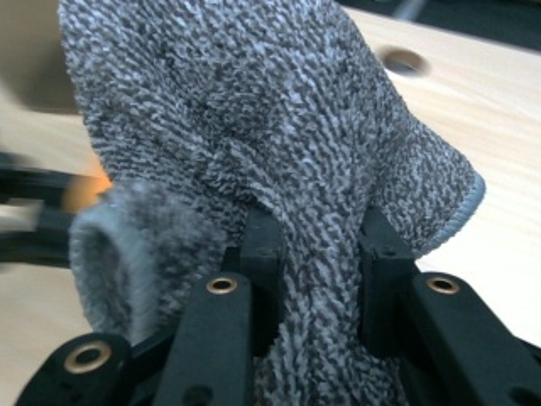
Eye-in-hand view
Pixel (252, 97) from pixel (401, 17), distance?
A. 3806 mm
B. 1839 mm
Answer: B. 1839 mm
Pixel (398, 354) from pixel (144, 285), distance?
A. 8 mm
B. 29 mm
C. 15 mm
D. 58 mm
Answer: D. 58 mm
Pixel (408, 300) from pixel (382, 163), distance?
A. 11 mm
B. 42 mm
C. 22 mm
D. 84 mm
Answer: B. 42 mm
